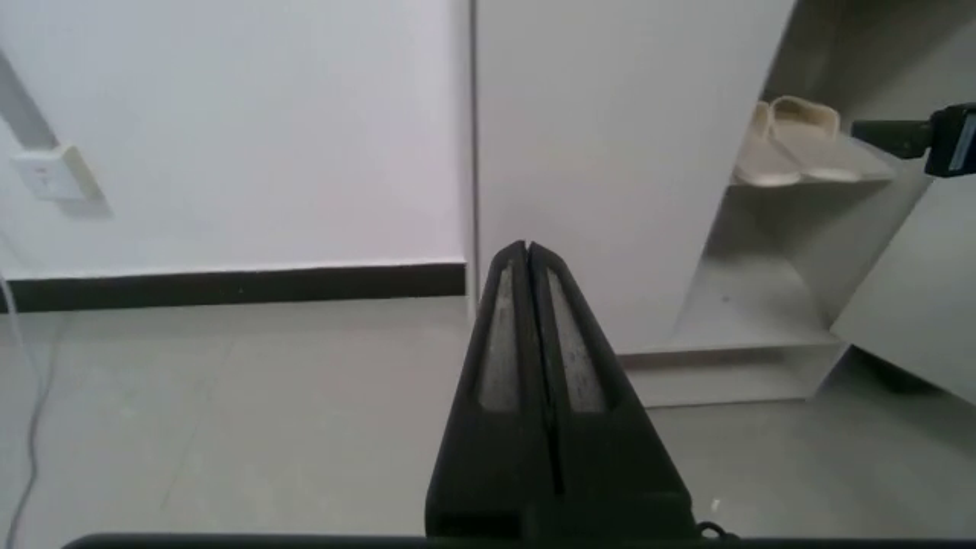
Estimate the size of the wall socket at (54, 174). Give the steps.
True span ~ 5.8 cm
Opposite edges: (51, 150), (59, 200)
Span in pixels = sqrt((59 - 51)**2 + (200 - 150)**2) = 51 px
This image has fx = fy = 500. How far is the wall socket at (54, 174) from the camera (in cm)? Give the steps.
Distance = focal length * true span / span in pixels = 500 * 5.8 / 51 = 56.9 cm
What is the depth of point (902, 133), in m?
0.26
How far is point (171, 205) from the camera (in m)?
0.59
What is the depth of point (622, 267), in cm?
42.7
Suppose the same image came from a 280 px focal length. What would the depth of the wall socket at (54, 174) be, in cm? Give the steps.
Distance = focal length * true span / span in pixels = 280 * 5.8 / 51 = 31.8 cm
